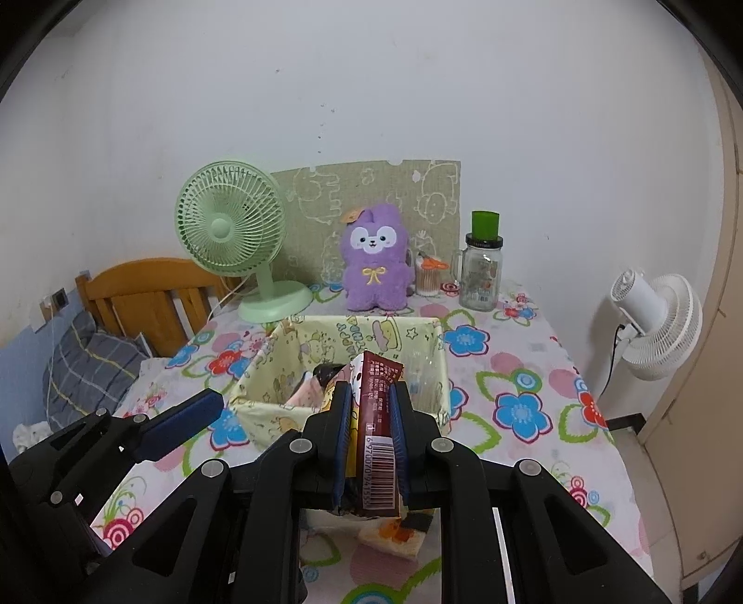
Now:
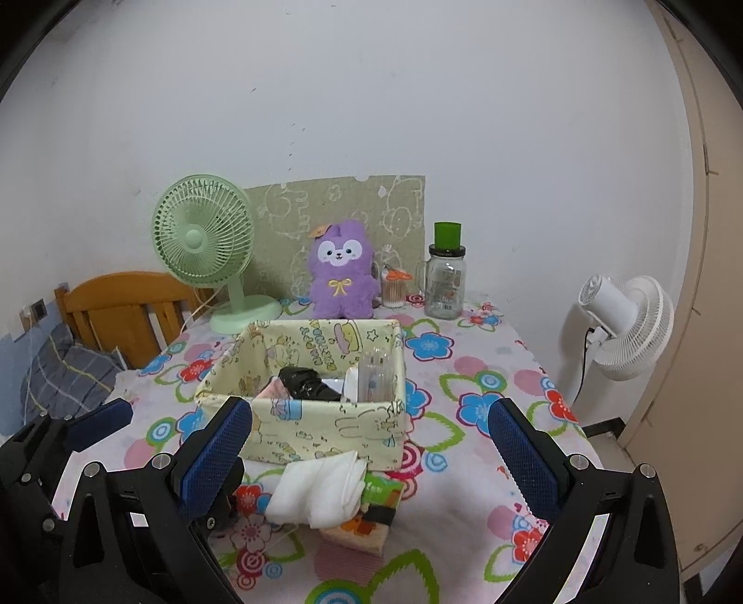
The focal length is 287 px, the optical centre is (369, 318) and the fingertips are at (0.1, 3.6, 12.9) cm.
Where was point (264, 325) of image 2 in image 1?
[299, 321]
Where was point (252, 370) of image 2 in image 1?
[286, 367]
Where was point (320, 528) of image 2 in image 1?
[360, 534]
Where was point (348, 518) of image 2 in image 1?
[386, 525]
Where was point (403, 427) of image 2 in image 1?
[444, 433]
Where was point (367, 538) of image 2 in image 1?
[404, 545]
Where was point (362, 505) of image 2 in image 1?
[401, 512]
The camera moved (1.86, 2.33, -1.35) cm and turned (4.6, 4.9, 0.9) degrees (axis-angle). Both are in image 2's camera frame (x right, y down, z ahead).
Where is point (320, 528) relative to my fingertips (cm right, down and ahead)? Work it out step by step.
Match in image 1: (360, 534)
Lens distortion: too large to triangulate
Depth by eye ≈ 16.9 cm
Right of the camera ≈ -3.6 cm
Down from the camera ≈ 15.6 cm
Offset = (right, down, depth) − fingertips = (-3.6, 15.6, 16.9) − (0.1, 3.6, 12.9) = (-3.7, 12.0, 4.0) cm
Between the fingers? no
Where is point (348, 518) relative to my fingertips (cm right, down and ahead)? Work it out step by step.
Match in image 1: (386, 525)
Lens distortion: too large to triangulate
Depth by eye ≈ 17.4 cm
Right of the camera ≈ -1.6 cm
Down from the camera ≈ 14.8 cm
Offset = (right, down, depth) − fingertips = (-1.6, 14.8, 17.4) − (0.1, 3.6, 12.9) = (-1.7, 11.2, 4.5) cm
Between the fingers? no
